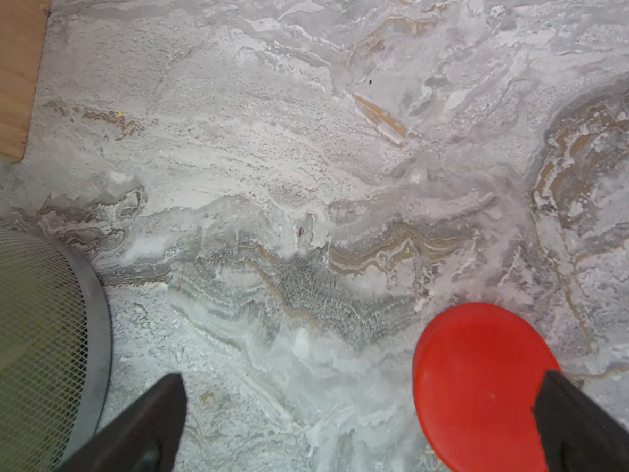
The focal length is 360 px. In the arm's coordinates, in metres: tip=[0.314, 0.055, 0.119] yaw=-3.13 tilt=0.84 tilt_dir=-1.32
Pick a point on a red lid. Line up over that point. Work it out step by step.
Red lid: at (481, 360)
Spot straight below the gripper: (407, 361)
Offset right in the image ≈ 0.036 m
Offset up in the image ≈ 0.003 m
Image right, in the arm's axes = (cos(yaw), sin(yaw)) = (cos(-3.13), sin(-3.13)) = (-1.000, -0.012)
Image up, in the arm's axes = (-sin(yaw), cos(yaw)) = (0.012, -1.000)
Move = offset right × image right + offset up × image up = 0.036 × (-1.000, -0.012) + 0.003 × (0.012, -1.000) = (-0.036, -0.003) m
New position = tip + move = (0.314, 0.055) + (-0.036, -0.003) = (0.278, 0.052) m
Distance to move = √((-0.036)² + (-0.003)²) = 0.036 m
Already lined up (within 0.02 m)? 0.036 ≥ 0.02, so no
